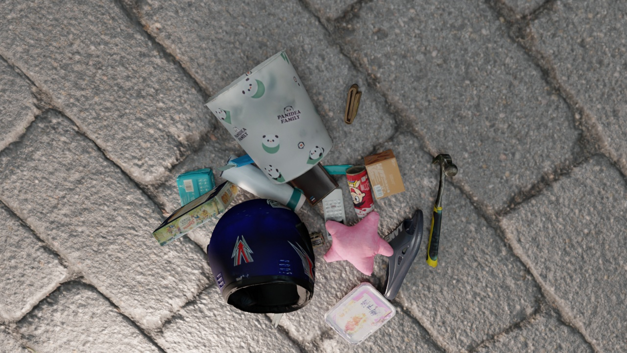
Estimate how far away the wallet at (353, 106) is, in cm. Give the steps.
Edge pixels: (357, 84), (347, 123)
Actual span ≈ 10.0 cm
Apparent span = sqrt((357 - 347)^2 + (123 - 84)^2) = 40 px
Focal length ≈ 450 px
Distance = focal length * actual span / apparent span = 450 * 10.0 / 40 = 112.5 cm
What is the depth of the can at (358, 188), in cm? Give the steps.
Edge pixels: (353, 165), (365, 216)
Actual span ≈ 13.6 cm
Apparent span = sqrt((365 - 353)^2 + (216 - 165)^2) = 52 px
Distance = focal length * actual span / apparent span = 450 * 13.6 / 52 = 117.7 cm
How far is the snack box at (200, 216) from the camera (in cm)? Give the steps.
Edge pixels: (154, 237), (237, 189)
Actual span ≈ 23.8 cm
Apparent span = sqrt((237 - 154)^2 + (237 - 189)^2) = 96 px
Distance = focal length * actual span / apparent span = 450 * 23.8 / 96 = 111.6 cm
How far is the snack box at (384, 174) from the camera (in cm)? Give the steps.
Edge pixels: (377, 153), (390, 195)
Actual span ≈ 11.4 cm
Apparent span = sqrt((390 - 377)^2 + (195 - 153)^2) = 44 px
Distance = focal length * actual span / apparent span = 450 * 11.4 / 44 = 116.6 cm
